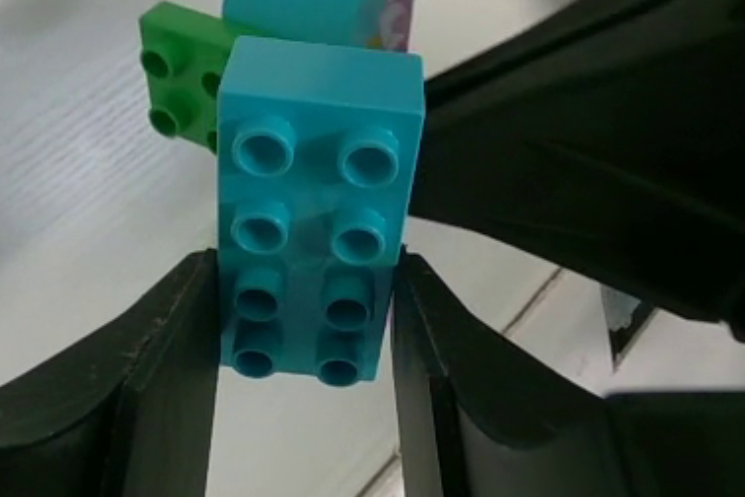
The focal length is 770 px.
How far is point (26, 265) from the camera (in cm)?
25.4
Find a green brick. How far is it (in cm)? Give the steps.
Location: (186, 44)
Edge pixels: (161, 133), (202, 13)
Size in pixels = sqrt((202 - 161)**2 + (133 - 13)**2) = 127 px
Actual size ~ 3.0 cm
Distance = focal length * actual size / size in pixels = 770 * 3.0 / 127 = 18.2 cm
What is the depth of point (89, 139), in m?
0.258
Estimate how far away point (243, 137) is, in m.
0.115
